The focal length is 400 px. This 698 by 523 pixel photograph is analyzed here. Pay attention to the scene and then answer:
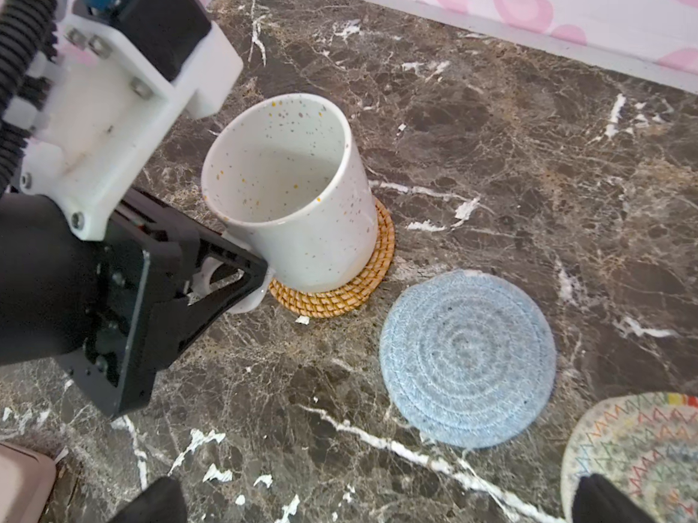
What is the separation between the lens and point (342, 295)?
0.951 ft

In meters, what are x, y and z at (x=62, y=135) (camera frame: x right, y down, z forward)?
(-0.100, -0.041, 0.150)

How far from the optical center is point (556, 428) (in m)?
0.223

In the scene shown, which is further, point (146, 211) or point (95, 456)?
point (95, 456)

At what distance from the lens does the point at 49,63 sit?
0.434ft

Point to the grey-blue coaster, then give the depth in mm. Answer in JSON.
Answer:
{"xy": [466, 356], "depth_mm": 248}

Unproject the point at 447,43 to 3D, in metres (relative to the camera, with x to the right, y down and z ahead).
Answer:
(0.092, -0.189, 0.373)

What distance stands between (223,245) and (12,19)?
0.102m

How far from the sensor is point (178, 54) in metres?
0.154

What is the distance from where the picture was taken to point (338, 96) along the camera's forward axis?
0.386 m

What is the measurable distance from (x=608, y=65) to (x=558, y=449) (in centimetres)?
27.7

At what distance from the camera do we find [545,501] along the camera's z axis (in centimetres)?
21.0

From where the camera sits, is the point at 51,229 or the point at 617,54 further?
the point at 617,54

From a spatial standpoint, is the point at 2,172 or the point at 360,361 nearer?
the point at 2,172

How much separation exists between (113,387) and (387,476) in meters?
0.160

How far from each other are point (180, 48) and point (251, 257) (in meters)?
0.103

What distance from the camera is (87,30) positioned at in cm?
14.0

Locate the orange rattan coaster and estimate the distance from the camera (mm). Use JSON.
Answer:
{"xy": [339, 296], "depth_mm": 290}

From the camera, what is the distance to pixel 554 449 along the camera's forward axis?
21.9cm
